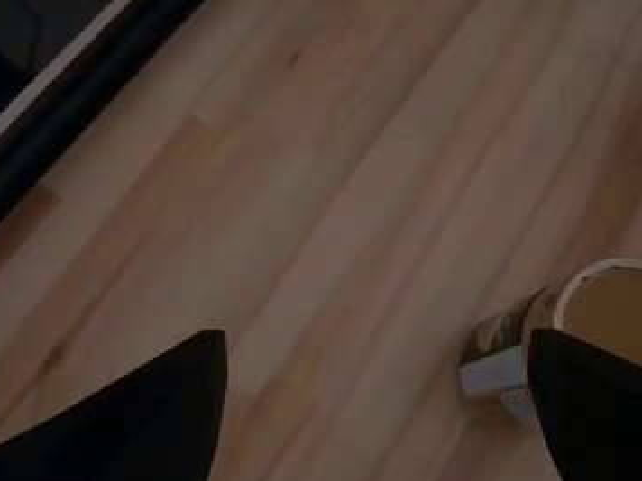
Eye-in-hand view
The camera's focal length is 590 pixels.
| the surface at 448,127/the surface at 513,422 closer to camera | The surface at 513,422. |
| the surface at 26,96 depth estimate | 31.0 cm. |
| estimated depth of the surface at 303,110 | 33.0 cm. |
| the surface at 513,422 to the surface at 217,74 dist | 24.4 cm. |
